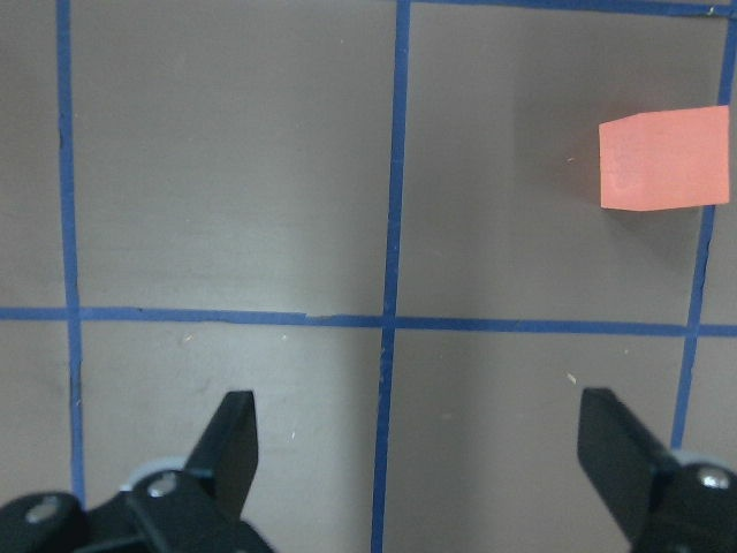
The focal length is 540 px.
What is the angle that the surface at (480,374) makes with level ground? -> 0 degrees.
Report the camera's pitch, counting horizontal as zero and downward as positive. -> 81 degrees.
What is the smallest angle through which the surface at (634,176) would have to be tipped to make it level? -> 89 degrees.
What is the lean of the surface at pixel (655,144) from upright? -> 88 degrees.
